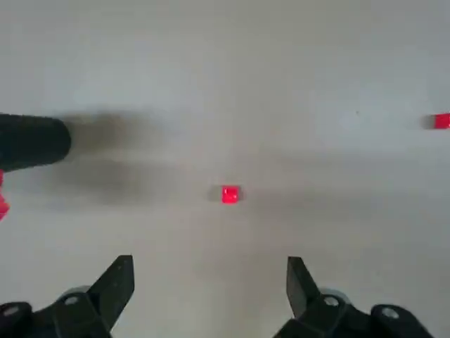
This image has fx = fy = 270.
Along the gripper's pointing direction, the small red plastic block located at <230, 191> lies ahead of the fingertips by forty centimetres.
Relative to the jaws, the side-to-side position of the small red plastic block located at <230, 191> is one centimetre right.
